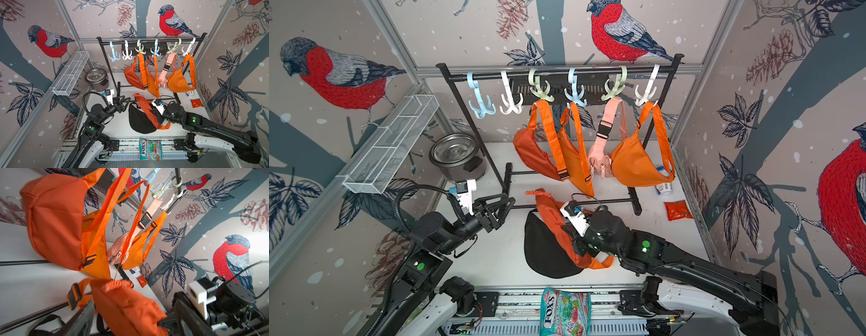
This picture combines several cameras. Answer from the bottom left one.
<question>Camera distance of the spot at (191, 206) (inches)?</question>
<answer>From the viewpoint of this photo, the spot at (191, 206) is 27.3 in away.</answer>
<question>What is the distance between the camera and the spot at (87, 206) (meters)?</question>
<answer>Relative to the camera, the spot at (87, 206) sits at a depth of 0.595 m.</answer>
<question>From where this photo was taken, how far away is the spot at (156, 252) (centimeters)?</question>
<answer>The spot at (156, 252) lies at roughly 83.3 cm from the camera.</answer>
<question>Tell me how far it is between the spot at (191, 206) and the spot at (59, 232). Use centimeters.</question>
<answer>The distance from the spot at (191, 206) to the spot at (59, 232) is 80.6 cm.</answer>
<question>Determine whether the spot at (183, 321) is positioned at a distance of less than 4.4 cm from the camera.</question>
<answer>No</answer>
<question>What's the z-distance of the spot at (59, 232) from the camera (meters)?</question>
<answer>The distance from the camera to the spot at (59, 232) is 0.223 m.</answer>
